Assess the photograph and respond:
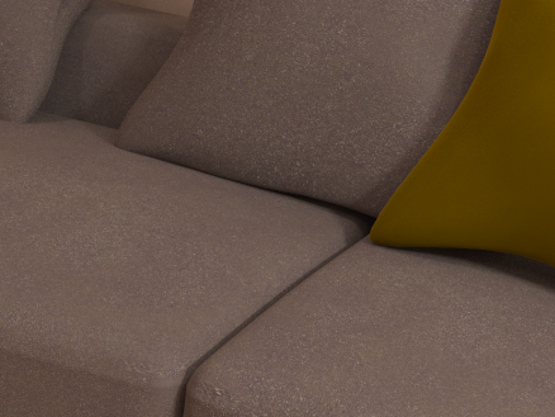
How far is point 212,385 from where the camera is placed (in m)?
1.26

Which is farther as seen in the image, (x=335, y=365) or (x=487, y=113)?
(x=487, y=113)

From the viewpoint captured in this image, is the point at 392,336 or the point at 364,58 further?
the point at 364,58

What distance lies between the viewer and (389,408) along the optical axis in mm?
1217

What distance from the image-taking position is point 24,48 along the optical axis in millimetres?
2211

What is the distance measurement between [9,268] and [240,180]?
63cm

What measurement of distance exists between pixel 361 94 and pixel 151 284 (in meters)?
0.58

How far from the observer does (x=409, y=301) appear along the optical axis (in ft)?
4.95

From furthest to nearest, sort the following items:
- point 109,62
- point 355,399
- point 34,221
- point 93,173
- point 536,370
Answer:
point 109,62
point 93,173
point 34,221
point 536,370
point 355,399

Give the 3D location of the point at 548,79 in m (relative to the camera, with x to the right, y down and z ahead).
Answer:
(0.39, -0.19, 1.59)

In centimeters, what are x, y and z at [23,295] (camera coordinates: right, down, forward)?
(-30, 10, 137)

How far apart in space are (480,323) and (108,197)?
0.61 m

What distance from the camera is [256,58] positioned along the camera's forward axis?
1941mm

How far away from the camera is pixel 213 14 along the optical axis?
2041 mm

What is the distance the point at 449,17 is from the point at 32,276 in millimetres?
841

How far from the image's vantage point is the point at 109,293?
4.61 ft

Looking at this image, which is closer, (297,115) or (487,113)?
(487,113)

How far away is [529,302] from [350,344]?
1.06 feet

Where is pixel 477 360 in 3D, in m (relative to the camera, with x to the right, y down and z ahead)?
(0.24, 0.18, 1.34)

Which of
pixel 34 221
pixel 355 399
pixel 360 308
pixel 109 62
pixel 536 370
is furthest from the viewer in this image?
pixel 109 62

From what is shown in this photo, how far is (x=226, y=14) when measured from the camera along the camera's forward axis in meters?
2.01

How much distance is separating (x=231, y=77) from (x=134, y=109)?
24 cm

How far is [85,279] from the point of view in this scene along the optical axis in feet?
4.70
